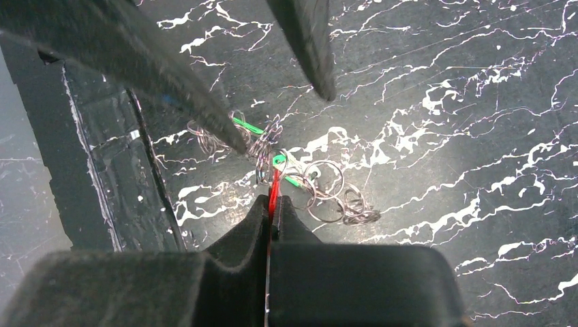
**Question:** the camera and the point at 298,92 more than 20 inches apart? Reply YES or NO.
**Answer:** NO.

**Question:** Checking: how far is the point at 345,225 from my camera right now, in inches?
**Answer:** 12.9

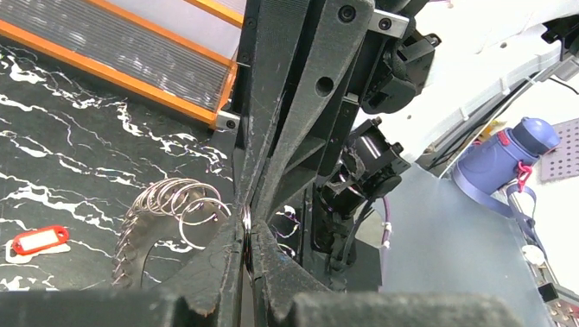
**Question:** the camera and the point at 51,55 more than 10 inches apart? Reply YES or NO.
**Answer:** YES.

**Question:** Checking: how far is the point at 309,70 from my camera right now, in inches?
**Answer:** 6.8

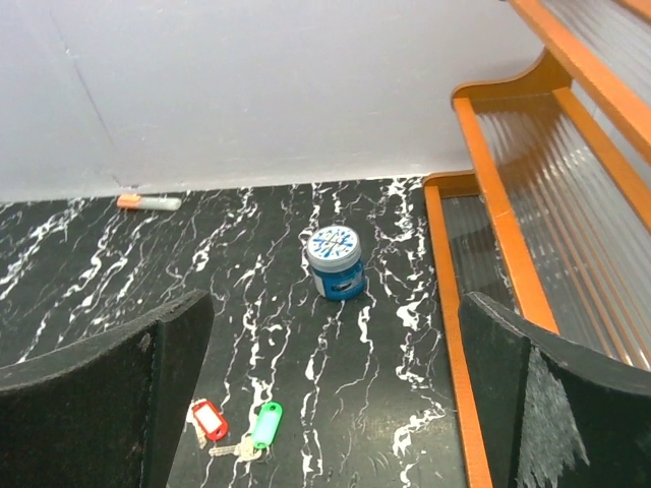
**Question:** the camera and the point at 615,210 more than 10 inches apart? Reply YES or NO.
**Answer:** YES.

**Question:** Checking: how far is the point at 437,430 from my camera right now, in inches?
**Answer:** 16.1

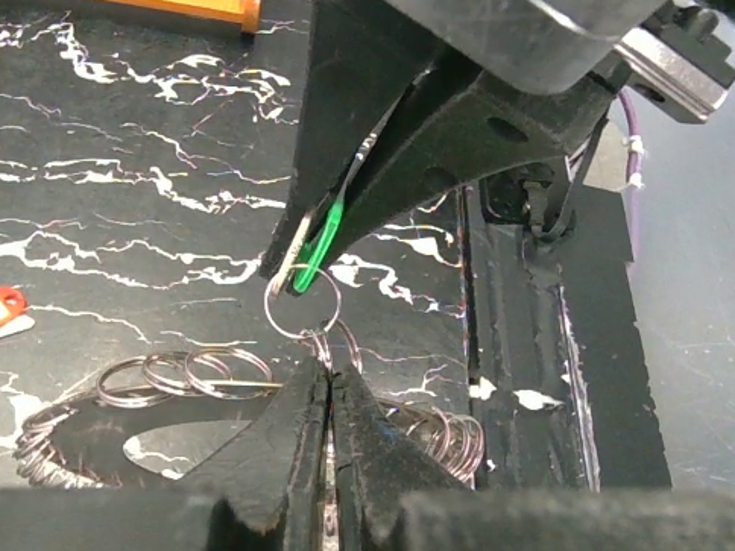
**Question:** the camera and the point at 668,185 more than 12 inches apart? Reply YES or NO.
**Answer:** YES.

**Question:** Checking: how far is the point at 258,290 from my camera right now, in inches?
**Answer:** 15.5

